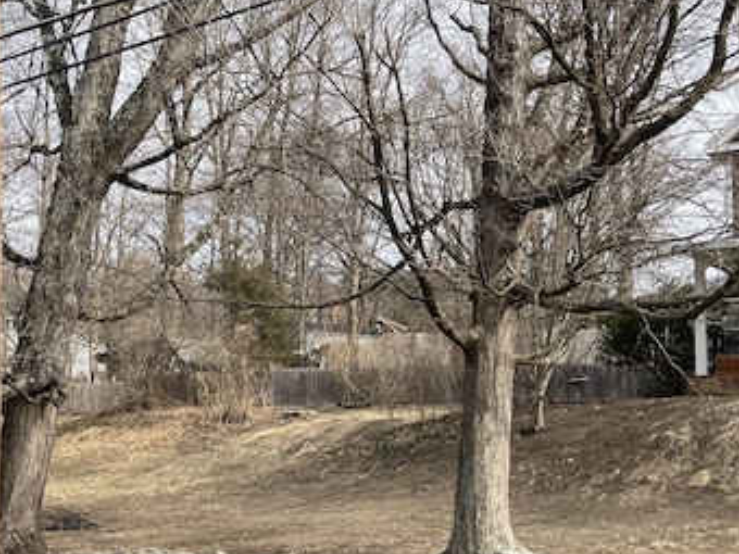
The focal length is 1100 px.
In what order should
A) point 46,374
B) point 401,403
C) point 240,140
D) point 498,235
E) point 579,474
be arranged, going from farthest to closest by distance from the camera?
point 401,403 > point 579,474 > point 240,140 > point 46,374 > point 498,235

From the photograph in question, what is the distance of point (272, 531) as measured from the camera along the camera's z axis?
49.0 feet

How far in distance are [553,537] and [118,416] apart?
2136 centimetres

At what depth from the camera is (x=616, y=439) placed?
66.0 ft

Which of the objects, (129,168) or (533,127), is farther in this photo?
(129,168)

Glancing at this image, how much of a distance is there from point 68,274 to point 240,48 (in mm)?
3314

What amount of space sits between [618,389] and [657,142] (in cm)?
1795

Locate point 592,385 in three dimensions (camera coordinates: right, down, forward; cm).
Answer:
(563, 277, 2785)

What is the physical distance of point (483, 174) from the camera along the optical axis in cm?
952

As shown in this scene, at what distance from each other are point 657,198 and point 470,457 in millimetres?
2788

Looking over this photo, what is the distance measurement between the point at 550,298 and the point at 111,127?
6.19m

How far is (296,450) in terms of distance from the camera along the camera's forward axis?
85.1 feet

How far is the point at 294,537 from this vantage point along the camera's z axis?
544 inches

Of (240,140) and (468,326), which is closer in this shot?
(468,326)

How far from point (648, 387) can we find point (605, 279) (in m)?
16.9

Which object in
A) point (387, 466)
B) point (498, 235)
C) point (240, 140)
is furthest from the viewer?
point (387, 466)

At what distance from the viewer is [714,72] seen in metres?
8.22

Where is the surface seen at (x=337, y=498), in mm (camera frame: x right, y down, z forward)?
(-594, 4193, 20466)

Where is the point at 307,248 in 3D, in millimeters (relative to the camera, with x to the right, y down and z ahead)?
(-719, -320, 12692)

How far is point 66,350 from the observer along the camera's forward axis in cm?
1282

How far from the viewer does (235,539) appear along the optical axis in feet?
46.2

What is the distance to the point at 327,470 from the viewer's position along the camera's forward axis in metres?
24.1

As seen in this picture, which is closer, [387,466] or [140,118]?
[140,118]
